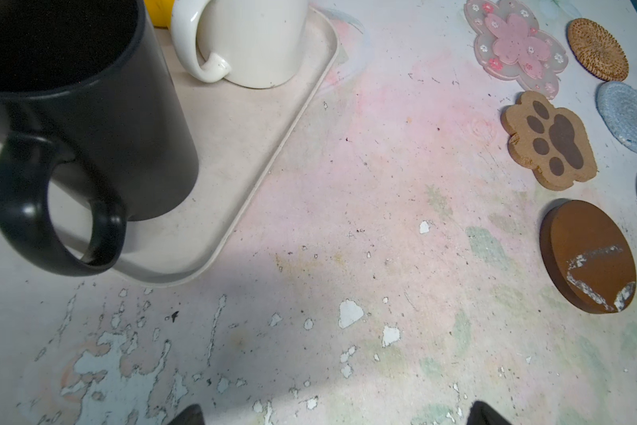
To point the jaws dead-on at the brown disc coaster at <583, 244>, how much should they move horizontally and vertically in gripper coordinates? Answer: 0.248 m right; 0.026 m down
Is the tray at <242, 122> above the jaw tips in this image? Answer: yes
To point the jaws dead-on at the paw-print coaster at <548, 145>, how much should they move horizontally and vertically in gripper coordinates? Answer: 0.239 m right; 0.052 m up
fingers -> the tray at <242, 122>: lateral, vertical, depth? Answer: 0.075 m left; 0.078 m up; 0.171 m forward
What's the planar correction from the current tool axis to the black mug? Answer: 0.090 m left; 0.092 m up
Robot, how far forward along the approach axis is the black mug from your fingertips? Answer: 0.042 m
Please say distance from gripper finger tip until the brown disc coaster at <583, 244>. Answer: 0.308 m
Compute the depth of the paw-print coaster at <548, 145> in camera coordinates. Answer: 0.301 m
